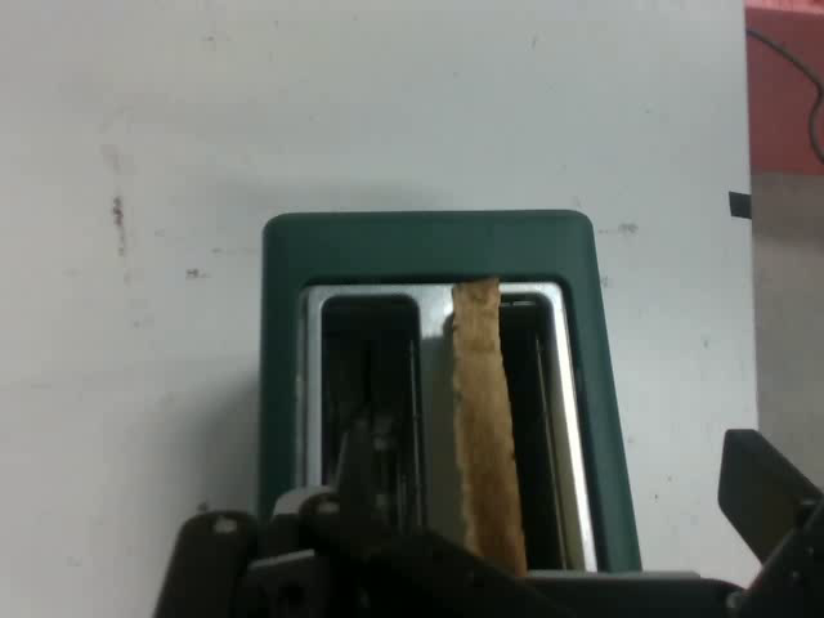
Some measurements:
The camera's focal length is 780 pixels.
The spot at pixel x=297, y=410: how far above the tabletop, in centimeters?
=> Roughly 16.4 cm.
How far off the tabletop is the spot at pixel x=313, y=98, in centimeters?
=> Roughly 0.0 cm.
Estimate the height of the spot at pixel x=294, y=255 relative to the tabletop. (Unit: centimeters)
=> Roughly 16.9 cm.
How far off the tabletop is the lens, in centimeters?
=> Roughly 42.7 cm.
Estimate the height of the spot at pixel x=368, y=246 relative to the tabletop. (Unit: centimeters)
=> Roughly 16.8 cm.
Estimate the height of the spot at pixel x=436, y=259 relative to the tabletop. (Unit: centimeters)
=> Roughly 16.9 cm.
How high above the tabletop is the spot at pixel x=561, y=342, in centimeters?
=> Roughly 16.4 cm.
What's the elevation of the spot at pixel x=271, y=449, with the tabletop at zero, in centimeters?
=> Roughly 16.3 cm.
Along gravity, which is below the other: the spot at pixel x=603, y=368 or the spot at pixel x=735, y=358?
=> The spot at pixel x=735, y=358.
